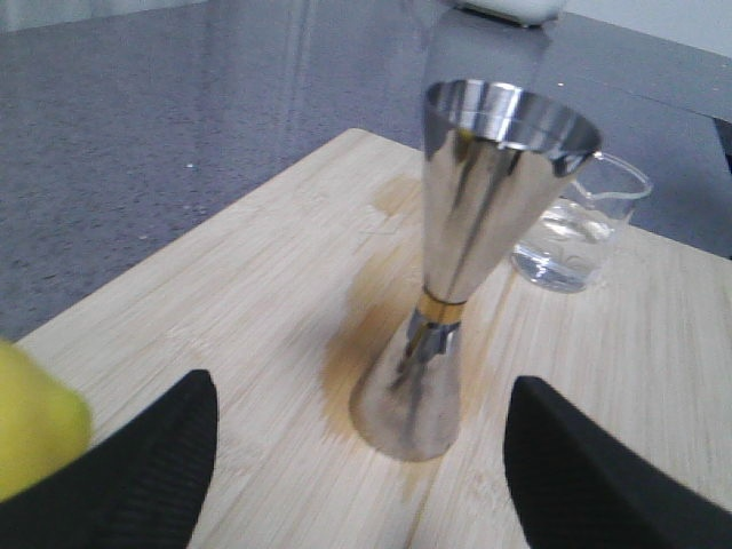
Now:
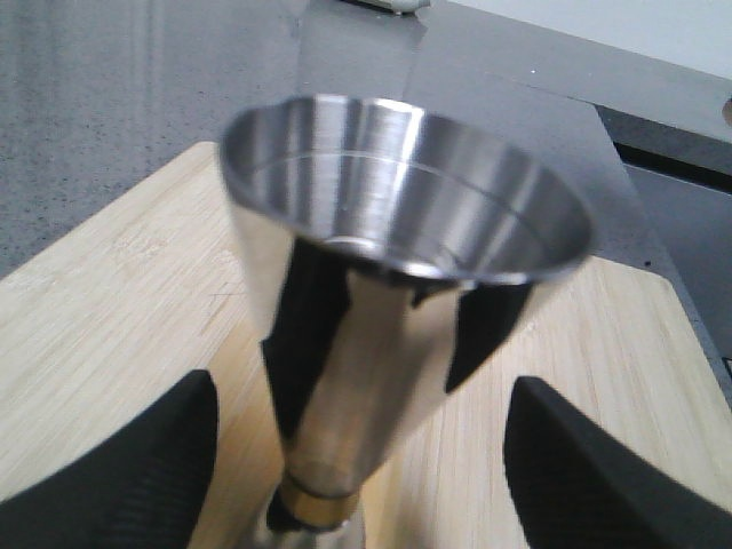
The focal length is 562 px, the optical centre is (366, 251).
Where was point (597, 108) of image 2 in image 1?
[716, 121]
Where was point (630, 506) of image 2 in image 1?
on the gripper
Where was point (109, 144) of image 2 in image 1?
[282, 128]
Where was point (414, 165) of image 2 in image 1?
[512, 119]
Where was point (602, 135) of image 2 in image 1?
[714, 146]
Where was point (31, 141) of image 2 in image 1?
[229, 122]
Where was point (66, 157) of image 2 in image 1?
[254, 135]
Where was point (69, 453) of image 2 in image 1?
[277, 305]
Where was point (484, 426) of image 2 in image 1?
[553, 339]
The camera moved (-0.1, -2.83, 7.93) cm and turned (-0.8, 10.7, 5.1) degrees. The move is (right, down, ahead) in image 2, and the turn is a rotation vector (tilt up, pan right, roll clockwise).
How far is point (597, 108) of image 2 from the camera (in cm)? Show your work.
Same point in image 1: (716, 121)
Lens distortion: small
Without the rotation = (716, 121) rotated by (0.8, -10.7, -5.1) degrees = (573, 101)
Disparity in x = 573 - 597 = -24 px
Pixels from centre = 573 - 366 = 207 px
Depth = (focal length × move right - pixels from centre × move ahead) / disparity = (562 × (-0.1) - 207 × 7.93) / (-24) = (-56.2 - 1641.51) / (-24) = -1697.71 / (-24) = 70.7 cm
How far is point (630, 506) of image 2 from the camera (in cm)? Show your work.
Same point in image 1: it moves with the camera, so can't triangulate
Depth by eye ≈ 7.3 cm
